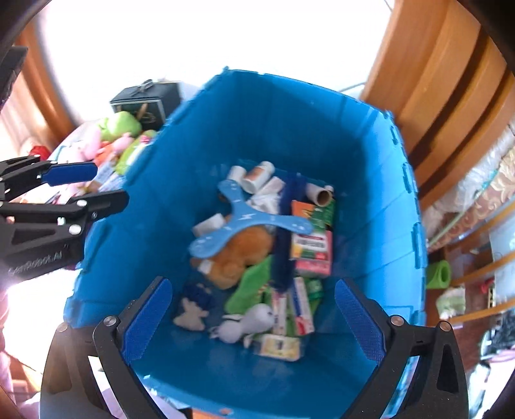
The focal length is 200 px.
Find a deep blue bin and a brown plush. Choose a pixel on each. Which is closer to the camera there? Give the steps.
Deep blue bin: pixel (245, 118), depth ≈ 43.9 cm
Brown plush: pixel (249, 248), depth ≈ 38.8 cm
Compare the depths: 38.8 < 43.9
Answer: brown plush
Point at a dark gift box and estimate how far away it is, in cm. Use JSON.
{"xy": [151, 101], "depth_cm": 50.1}
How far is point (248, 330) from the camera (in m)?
0.32
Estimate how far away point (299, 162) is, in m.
0.50
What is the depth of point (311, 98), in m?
0.35
